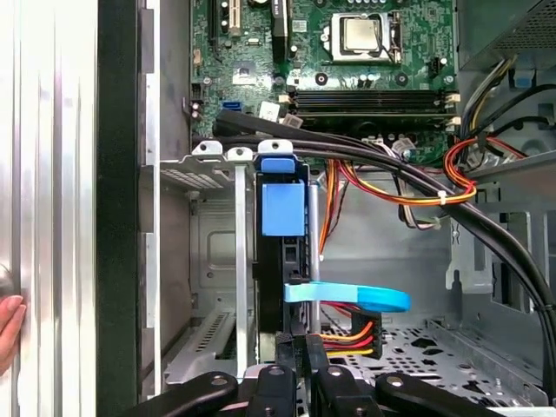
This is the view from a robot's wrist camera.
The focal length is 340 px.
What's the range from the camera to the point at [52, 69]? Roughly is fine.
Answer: 33 cm
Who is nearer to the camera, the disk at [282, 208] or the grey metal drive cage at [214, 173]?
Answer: the disk
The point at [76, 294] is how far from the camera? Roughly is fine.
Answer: 33 cm
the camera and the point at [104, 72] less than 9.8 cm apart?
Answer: no
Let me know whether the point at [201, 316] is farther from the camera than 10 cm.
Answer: yes
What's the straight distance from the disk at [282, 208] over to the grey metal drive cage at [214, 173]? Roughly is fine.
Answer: 7 cm
